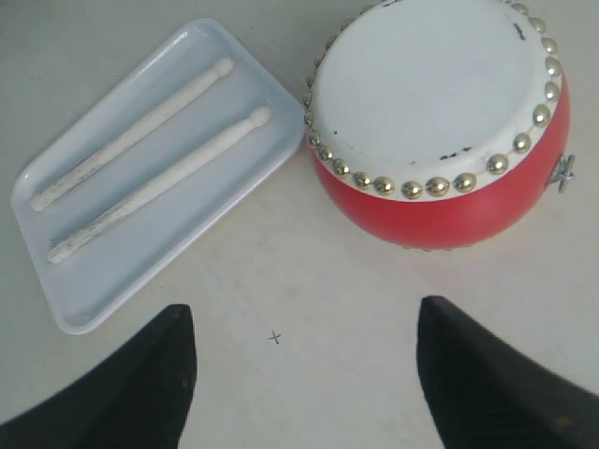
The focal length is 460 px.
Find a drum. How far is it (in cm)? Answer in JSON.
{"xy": [437, 100], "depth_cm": 21.1}
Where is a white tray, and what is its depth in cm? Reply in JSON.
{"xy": [86, 287], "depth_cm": 38.3}
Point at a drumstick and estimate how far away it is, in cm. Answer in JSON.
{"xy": [221, 69], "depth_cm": 40.4}
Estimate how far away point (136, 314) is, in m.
0.356
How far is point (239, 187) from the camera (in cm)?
36.0
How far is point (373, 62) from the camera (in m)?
0.231
